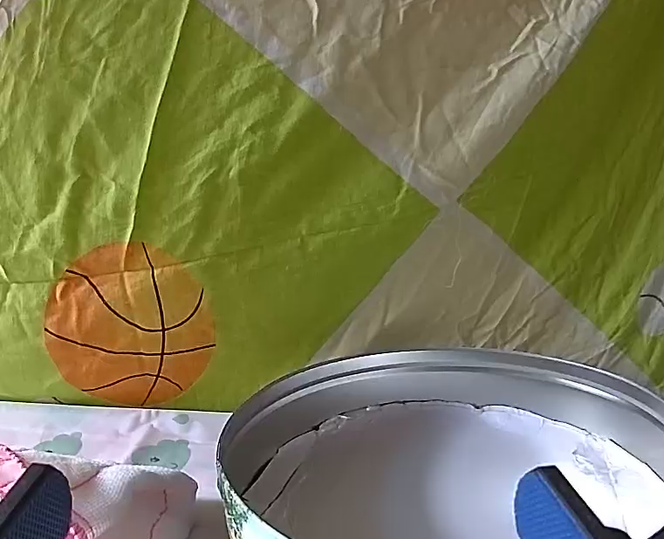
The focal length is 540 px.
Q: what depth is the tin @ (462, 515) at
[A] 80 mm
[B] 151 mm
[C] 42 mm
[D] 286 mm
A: D
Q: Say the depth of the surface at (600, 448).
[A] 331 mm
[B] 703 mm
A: A
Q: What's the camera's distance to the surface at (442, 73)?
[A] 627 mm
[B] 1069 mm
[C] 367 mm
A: C
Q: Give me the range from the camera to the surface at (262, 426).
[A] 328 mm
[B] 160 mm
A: A
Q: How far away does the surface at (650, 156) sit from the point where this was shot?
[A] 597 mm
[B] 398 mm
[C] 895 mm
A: B
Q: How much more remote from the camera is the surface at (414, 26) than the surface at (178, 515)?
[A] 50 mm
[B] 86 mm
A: B
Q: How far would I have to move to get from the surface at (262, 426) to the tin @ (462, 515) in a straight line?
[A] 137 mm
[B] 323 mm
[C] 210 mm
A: A
